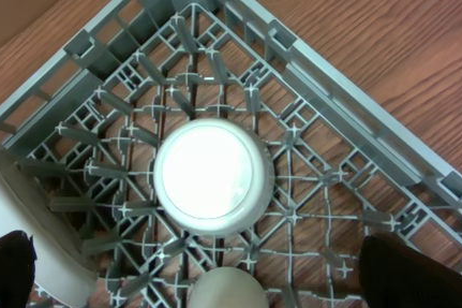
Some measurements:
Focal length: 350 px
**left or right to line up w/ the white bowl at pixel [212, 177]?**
right

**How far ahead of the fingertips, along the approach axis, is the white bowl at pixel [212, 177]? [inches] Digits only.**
7.2

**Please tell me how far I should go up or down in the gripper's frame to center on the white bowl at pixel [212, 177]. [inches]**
down: 3.8

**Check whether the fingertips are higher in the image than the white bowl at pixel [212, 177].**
no

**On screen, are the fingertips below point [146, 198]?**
yes

